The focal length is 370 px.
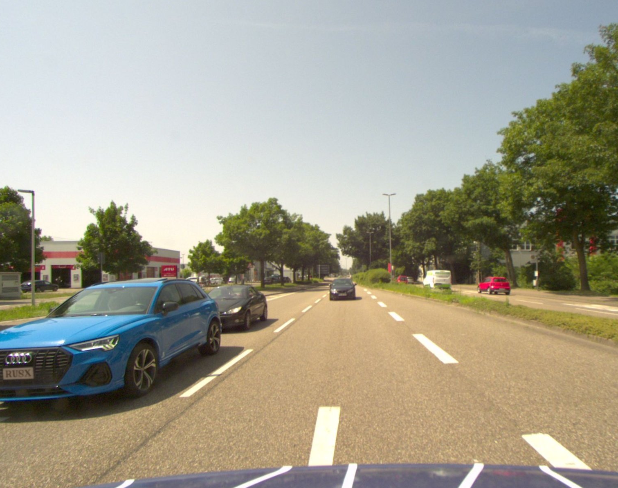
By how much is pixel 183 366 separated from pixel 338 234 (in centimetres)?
7144

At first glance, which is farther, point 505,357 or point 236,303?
point 236,303

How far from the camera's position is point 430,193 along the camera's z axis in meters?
60.8

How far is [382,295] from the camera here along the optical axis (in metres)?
27.4

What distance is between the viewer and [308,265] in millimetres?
80168

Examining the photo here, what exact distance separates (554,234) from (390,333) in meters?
24.7

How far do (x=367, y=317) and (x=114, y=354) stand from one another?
34.9 feet

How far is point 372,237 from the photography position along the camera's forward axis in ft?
250

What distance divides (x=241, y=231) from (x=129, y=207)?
1030 cm

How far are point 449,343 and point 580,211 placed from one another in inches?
939

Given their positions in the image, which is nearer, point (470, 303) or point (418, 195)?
point (470, 303)

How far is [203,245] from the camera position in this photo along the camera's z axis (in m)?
59.0

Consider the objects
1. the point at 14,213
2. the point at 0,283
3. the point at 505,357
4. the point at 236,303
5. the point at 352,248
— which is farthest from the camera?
the point at 352,248

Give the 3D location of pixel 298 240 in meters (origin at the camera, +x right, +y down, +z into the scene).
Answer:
(-0.92, -0.33, 46.42)

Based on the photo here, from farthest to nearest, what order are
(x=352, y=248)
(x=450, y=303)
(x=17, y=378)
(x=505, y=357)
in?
(x=352, y=248)
(x=450, y=303)
(x=505, y=357)
(x=17, y=378)

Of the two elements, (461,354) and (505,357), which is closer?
(505,357)

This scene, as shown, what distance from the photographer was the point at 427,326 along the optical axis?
1110 centimetres

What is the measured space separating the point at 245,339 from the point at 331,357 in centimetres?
375

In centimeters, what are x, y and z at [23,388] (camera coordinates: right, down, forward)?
(-304, 158, 431)

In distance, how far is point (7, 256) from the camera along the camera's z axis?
106ft

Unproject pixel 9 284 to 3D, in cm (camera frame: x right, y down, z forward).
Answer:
(-1945, 283, 2708)

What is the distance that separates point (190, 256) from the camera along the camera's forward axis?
59813mm

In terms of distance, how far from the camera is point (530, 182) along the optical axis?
79.1ft
